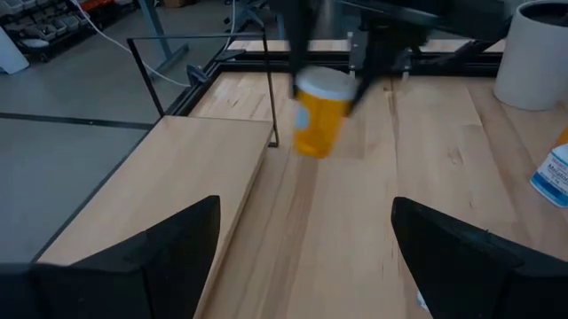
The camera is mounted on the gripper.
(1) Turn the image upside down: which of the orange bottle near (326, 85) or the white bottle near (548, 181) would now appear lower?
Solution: The orange bottle
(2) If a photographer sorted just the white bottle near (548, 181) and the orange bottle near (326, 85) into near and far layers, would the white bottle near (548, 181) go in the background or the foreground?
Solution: The background
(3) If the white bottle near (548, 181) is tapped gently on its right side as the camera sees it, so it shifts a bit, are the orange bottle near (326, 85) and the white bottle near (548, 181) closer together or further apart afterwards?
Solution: Closer together
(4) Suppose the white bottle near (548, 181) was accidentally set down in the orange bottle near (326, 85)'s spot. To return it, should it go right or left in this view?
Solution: Right
